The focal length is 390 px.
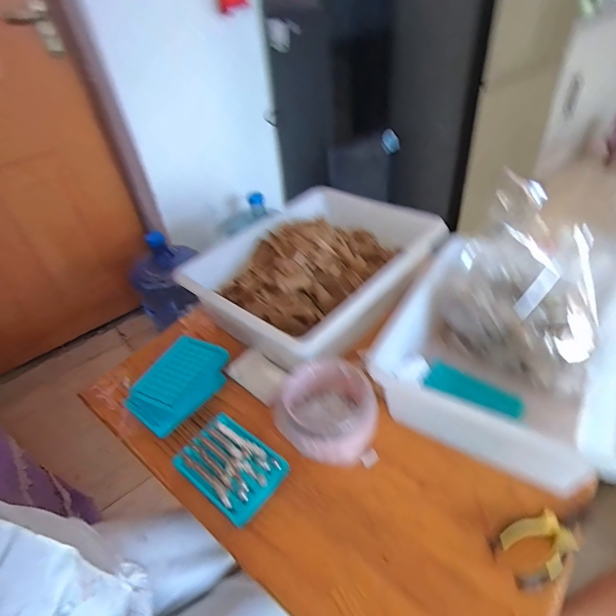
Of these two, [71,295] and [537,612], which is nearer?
[537,612]

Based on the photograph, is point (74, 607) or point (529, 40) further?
point (529, 40)

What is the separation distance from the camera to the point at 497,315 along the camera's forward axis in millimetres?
562

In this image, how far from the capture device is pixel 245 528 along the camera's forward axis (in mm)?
474

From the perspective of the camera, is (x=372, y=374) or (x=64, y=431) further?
(x=64, y=431)

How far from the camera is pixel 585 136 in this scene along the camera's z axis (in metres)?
2.252

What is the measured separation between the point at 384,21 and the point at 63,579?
5.232ft

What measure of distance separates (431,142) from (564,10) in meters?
0.523

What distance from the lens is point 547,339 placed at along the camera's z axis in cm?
52.1

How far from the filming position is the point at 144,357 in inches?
27.69

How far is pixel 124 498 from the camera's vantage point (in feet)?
3.455

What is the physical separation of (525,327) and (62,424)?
1348 millimetres

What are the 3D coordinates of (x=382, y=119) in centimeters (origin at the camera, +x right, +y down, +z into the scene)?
(28.4, -72.0, 149.7)

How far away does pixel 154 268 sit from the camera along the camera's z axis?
3.983 feet

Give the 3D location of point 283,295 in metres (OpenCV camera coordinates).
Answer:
(-0.040, -0.020, 0.654)

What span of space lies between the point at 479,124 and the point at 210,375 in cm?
123.7

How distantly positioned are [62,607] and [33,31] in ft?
4.011

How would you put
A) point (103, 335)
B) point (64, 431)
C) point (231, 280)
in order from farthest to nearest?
point (103, 335), point (64, 431), point (231, 280)

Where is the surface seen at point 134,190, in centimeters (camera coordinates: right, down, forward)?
(-58.5, -39.7, 132.2)

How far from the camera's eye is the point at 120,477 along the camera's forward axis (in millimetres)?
1075

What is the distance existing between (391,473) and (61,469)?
3.446 ft

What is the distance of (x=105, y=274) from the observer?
138.3 centimetres

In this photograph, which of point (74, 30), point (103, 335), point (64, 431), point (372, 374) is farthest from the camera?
point (103, 335)
